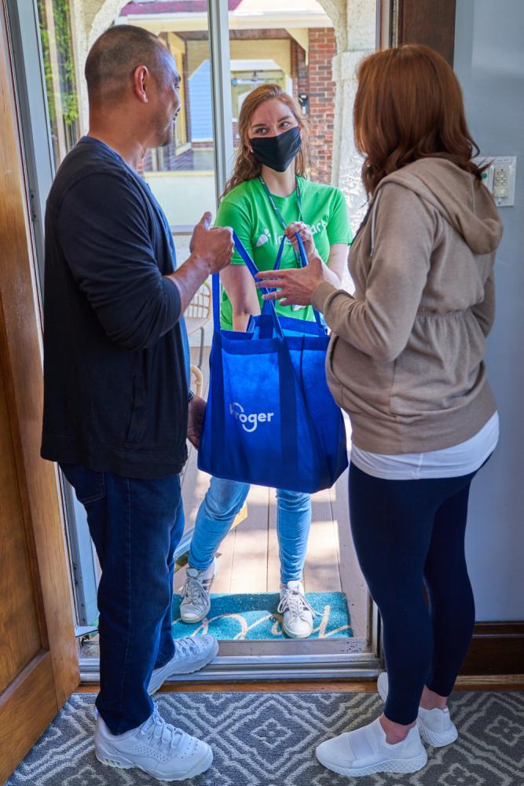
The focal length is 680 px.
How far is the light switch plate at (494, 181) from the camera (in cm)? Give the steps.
Edges: (499, 156), (499, 207)
Actual size ≈ 11.2 cm
Size in the image = 207 − 156 = 51 px
Depth = focal length × actual size / size in the image = 680 × 11.2 / 51 = 149.3 cm
